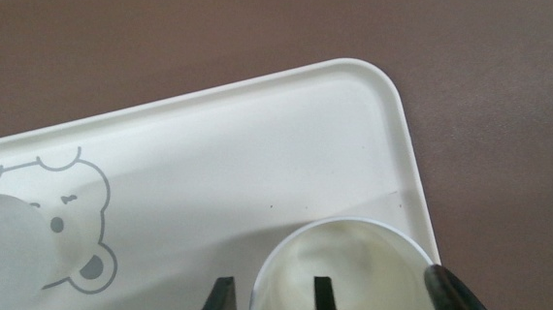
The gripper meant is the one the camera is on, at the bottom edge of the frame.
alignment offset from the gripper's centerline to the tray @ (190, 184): Left: 2 inches, then up: 1 inch
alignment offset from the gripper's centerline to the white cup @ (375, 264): Right: 2 inches, then up: 0 inches
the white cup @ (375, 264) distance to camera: 8 inches
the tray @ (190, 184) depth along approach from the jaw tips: 3 inches
